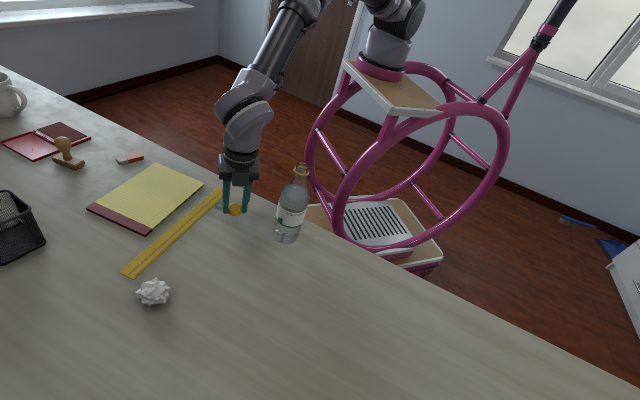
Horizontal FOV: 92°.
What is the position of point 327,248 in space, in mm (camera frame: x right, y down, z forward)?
(18, 119, 766)

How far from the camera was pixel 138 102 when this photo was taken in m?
2.425

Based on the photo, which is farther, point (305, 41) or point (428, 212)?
point (305, 41)

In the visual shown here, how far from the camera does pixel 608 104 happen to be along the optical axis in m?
2.199

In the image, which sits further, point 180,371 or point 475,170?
point 475,170

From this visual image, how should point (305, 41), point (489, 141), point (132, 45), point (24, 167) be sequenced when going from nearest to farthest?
1. point (24, 167)
2. point (132, 45)
3. point (489, 141)
4. point (305, 41)

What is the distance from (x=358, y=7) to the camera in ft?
8.343

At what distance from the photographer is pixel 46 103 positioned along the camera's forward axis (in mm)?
917

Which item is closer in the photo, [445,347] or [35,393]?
[35,393]

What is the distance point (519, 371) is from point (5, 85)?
138.3cm

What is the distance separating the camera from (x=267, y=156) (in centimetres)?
231.2

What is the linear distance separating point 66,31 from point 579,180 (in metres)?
3.890

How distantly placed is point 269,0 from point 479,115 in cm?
250.0

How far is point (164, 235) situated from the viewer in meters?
0.675

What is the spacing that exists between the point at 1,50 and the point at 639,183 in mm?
4347

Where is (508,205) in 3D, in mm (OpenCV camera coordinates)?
(1601, 47, 2643)

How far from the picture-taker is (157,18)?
8.126 feet

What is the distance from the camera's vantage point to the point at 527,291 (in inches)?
75.81

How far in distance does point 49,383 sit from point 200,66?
3242 mm

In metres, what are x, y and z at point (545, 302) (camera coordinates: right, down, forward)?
(1.372, 0.624, 1.893)

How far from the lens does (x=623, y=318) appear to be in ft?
6.420

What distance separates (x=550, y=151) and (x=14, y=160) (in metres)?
3.193

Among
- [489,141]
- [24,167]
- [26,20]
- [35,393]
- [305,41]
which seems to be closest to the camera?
[35,393]
